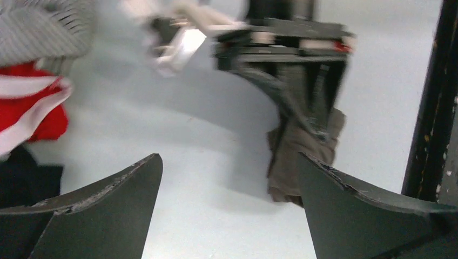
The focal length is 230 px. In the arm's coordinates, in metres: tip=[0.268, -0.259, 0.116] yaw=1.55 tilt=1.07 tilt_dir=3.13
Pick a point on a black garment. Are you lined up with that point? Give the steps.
Black garment: pixel (29, 180)
Going straight down, the gripper lands at: (232, 166)
Offset right in the image ≈ -0.203 m
Offset up in the image ≈ -0.014 m
Image right, in the arm's axes = (cos(yaw), sin(yaw)) = (cos(1.55), sin(1.55)) = (0.021, 1.000)
Image up, in the arm's axes = (-sin(yaw), cos(yaw)) = (-1.000, 0.021)
Move = offset right × image right + offset up × image up = -0.203 × (0.021, 1.000) + (-0.014) × (-1.000, 0.021) = (0.010, -0.203) m
Target = tip + move = (0.268, -0.259) + (0.010, -0.203) = (0.278, -0.462) m
Length of the move = √(0.010² + (-0.203)²) = 0.203 m
Lined up (within 0.02 m)? 0.203 ≥ 0.02, so no
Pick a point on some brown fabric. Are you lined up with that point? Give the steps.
Brown fabric: pixel (298, 142)
Going straight down, the gripper lands at: (232, 166)
Offset right in the image ≈ 0.061 m
Offset up in the image ≈ 0.018 m
Image right, in the arm's axes = (cos(yaw), sin(yaw)) = (cos(1.55), sin(1.55)) = (0.021, 1.000)
Image up, in the arm's axes = (-sin(yaw), cos(yaw)) = (-1.000, 0.021)
Move = offset right × image right + offset up × image up = 0.061 × (0.021, 1.000) + 0.018 × (-1.000, 0.021) = (-0.017, 0.061) m
Target = tip + move = (0.268, -0.259) + (-0.017, 0.061) = (0.251, -0.198) m
Length of the move = √((-0.017)² + 0.061²) = 0.063 m
Lined up (within 0.02 m)? 0.063 ≥ 0.02, so no
